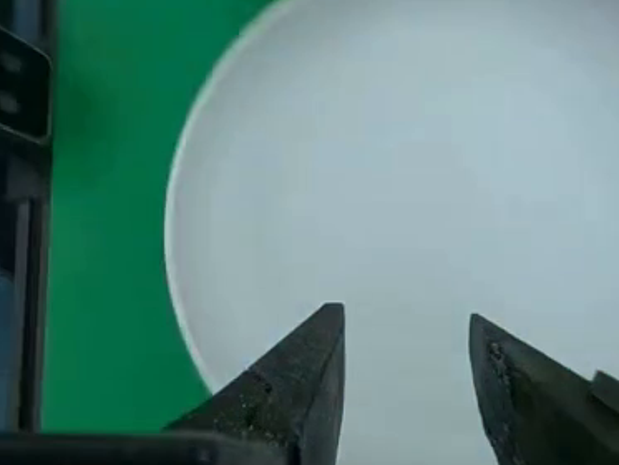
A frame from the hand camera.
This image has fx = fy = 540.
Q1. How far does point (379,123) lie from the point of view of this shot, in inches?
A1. Depth: 7.9 in.

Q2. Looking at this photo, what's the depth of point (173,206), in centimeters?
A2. Approximately 19.9 cm.

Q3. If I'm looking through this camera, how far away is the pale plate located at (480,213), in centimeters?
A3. Somewhere near 18.5 cm.

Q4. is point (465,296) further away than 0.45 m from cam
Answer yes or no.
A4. no

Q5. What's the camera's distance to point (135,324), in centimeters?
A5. Roughly 21.2 cm.

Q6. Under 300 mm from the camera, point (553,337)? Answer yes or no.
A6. yes

